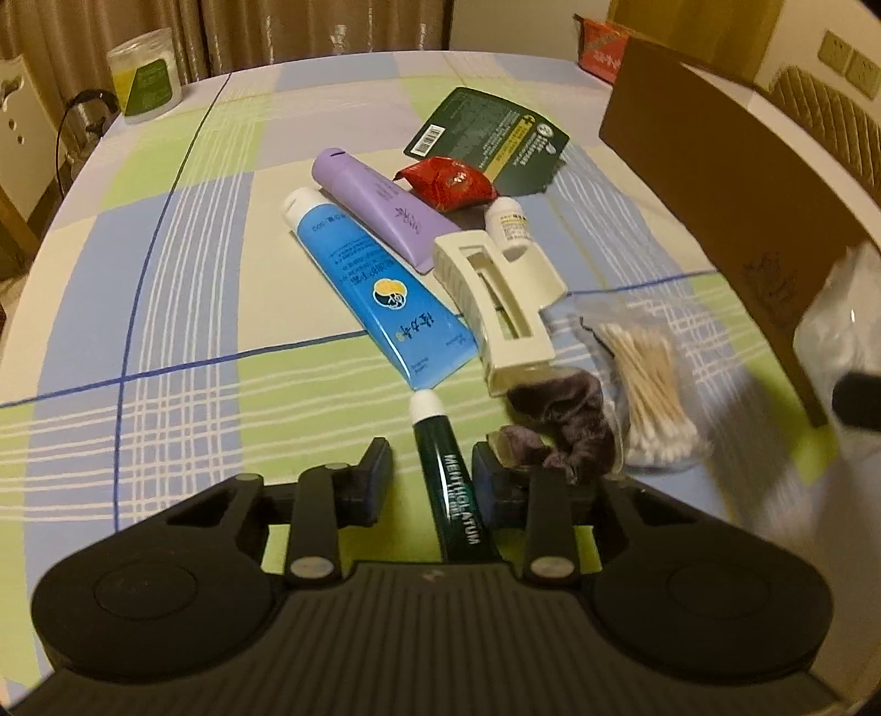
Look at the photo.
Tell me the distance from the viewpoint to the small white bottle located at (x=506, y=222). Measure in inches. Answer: About 8.9in.
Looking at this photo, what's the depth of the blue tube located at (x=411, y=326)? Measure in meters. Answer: About 0.202m.
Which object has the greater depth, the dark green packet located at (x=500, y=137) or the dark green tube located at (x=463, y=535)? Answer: The dark green packet.
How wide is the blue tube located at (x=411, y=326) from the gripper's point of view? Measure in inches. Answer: About 1.4in.
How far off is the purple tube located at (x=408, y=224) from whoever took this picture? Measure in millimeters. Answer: About 237mm.
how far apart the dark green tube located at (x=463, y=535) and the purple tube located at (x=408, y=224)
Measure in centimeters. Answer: About 17.7cm.
